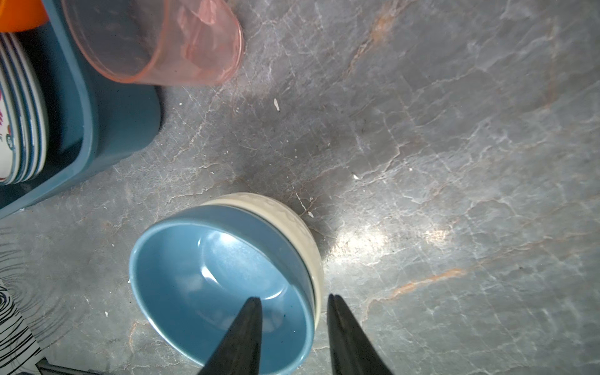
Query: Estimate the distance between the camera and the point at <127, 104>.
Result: 159 mm.
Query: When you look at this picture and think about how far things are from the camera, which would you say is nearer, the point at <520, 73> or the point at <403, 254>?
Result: The point at <520, 73>.
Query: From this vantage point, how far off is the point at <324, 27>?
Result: 143 mm.
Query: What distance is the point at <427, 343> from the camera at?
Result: 176 mm.
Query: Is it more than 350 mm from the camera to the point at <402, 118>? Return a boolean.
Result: False
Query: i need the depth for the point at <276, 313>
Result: 155 mm.
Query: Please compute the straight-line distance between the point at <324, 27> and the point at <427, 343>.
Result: 245 mm.
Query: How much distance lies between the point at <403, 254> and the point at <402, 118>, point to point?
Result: 96 mm.
